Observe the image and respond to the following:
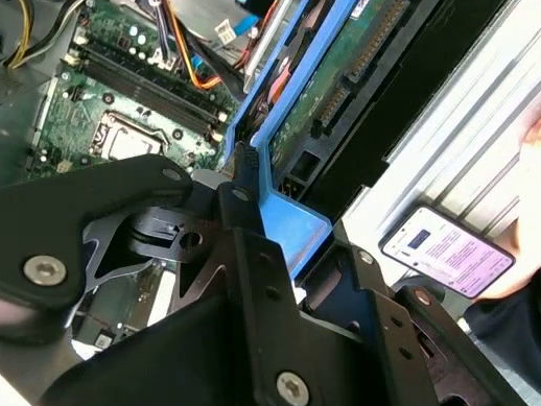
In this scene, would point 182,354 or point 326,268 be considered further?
point 326,268

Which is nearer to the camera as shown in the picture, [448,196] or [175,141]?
[175,141]

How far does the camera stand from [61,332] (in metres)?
0.065

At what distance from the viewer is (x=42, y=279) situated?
6.3 centimetres

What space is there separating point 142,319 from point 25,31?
286 mm

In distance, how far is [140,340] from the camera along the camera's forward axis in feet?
0.215

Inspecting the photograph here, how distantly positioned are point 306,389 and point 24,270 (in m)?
0.048

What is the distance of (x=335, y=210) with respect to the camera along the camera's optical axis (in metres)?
0.140

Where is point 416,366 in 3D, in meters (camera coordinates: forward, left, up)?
(0.083, -0.029, -0.033)

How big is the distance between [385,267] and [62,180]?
0.491 meters

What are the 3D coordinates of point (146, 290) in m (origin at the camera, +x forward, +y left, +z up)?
(0.447, 0.137, -0.097)

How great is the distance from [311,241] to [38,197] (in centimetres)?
8.3

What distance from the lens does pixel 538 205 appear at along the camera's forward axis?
464 millimetres

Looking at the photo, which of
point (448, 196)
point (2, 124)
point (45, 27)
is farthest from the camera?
point (448, 196)

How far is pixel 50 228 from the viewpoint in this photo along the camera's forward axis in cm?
7.3

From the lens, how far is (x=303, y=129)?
0.136 metres

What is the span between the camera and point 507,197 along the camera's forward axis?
48.9 cm

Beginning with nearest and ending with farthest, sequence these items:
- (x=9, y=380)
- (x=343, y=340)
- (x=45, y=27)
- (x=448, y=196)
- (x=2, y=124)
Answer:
(x=9, y=380), (x=343, y=340), (x=2, y=124), (x=45, y=27), (x=448, y=196)

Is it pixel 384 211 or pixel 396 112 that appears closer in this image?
pixel 396 112

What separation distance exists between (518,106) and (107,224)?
0.467 metres

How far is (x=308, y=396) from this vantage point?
0.064 m

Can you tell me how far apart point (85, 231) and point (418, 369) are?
72 millimetres

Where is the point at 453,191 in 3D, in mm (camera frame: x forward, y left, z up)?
(483, -210, 13)
